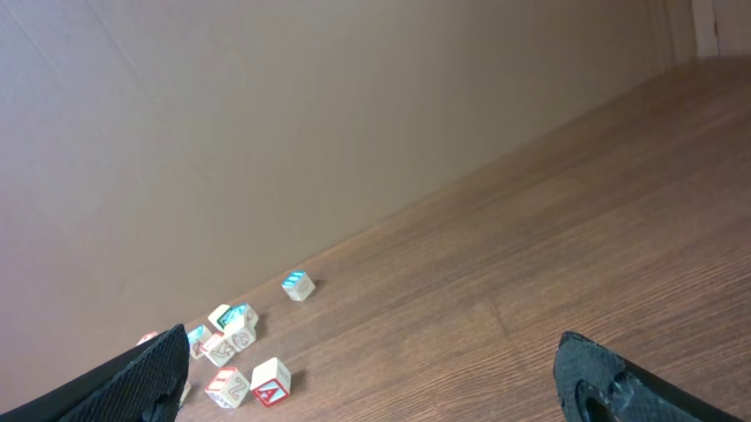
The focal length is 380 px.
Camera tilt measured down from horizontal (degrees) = 22
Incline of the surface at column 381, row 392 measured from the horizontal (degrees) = 0
